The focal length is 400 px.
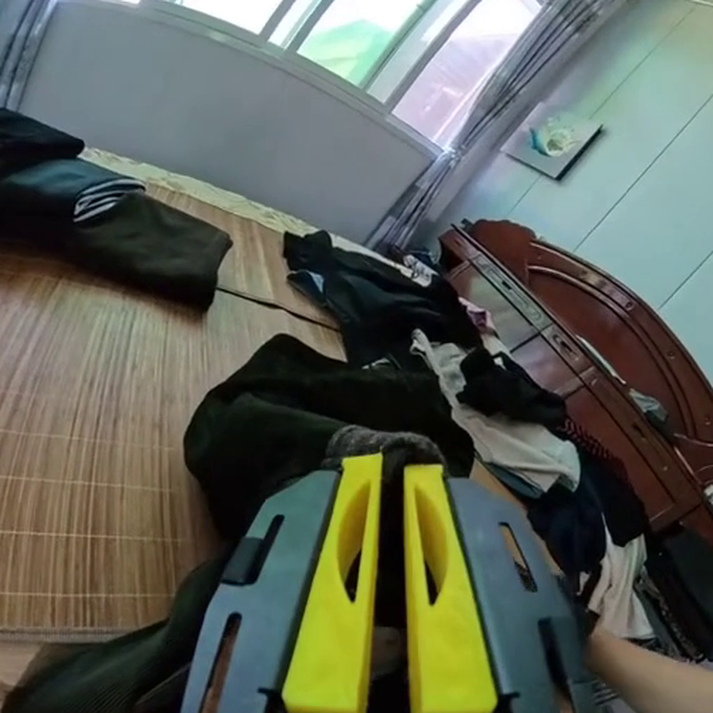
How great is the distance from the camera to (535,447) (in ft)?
3.81

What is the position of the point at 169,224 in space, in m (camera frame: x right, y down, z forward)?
(-0.491, -0.372, 1.009)

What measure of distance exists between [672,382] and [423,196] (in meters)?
2.27

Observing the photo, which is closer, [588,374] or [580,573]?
[580,573]

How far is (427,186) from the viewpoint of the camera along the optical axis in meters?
3.06

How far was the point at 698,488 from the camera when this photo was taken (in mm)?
1135

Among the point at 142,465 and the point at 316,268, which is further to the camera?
the point at 316,268

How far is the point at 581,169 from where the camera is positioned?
2267 millimetres

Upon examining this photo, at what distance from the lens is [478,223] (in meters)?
2.79

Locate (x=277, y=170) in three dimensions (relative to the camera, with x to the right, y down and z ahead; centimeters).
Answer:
(-54.4, -129.9, 267.1)

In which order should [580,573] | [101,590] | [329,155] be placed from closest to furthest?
1. [101,590]
2. [580,573]
3. [329,155]

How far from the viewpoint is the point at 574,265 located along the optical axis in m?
2.09

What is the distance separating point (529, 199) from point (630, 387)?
5.182 feet

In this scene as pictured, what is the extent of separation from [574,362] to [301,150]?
2191 millimetres

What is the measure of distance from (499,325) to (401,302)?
96.2 centimetres

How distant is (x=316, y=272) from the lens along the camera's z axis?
1363 mm

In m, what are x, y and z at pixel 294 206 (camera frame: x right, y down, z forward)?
(-0.448, -1.097, 2.857)

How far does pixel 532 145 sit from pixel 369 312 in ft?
7.60

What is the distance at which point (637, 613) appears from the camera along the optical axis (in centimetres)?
89.7

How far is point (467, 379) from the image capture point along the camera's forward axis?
4.080 ft

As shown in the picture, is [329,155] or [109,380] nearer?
[109,380]

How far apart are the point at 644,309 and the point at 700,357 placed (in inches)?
14.30

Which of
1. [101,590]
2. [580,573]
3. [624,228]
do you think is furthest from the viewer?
[624,228]
